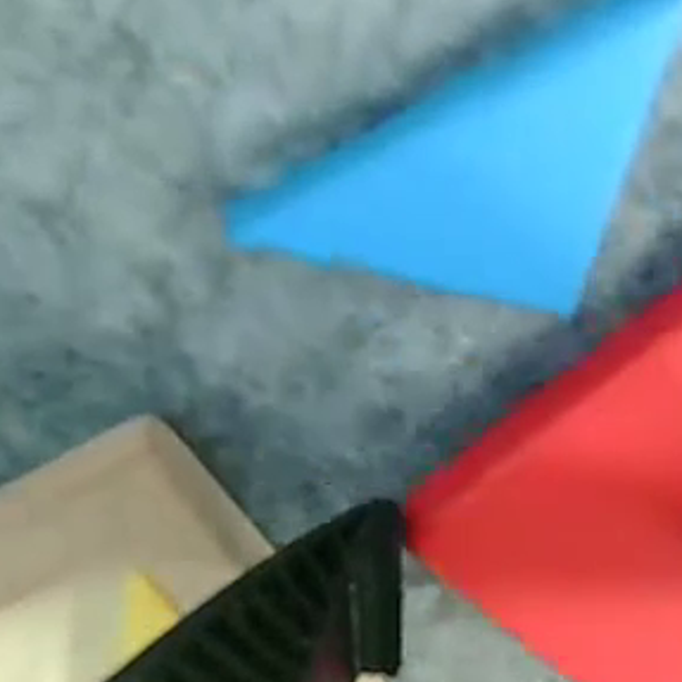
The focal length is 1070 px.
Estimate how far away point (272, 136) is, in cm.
10.4
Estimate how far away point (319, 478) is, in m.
0.124
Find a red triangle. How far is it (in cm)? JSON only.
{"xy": [638, 521], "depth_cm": 11.4}
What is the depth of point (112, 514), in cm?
11.5
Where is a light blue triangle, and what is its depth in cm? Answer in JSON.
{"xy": [483, 191], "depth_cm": 9.8}
